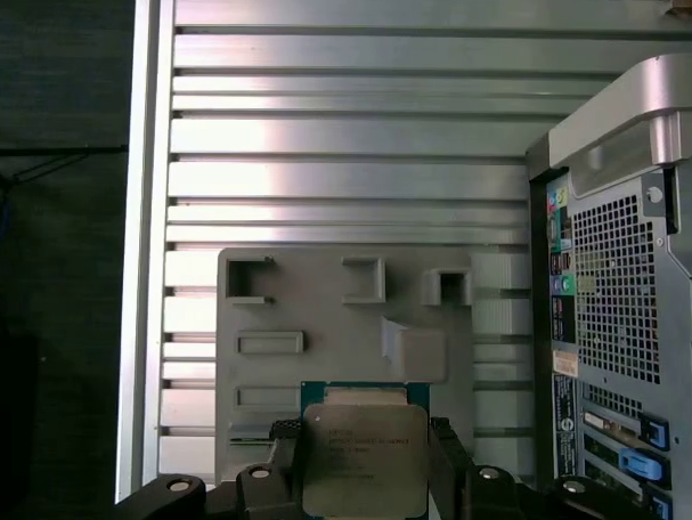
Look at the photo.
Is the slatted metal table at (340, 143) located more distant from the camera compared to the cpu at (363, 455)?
Yes
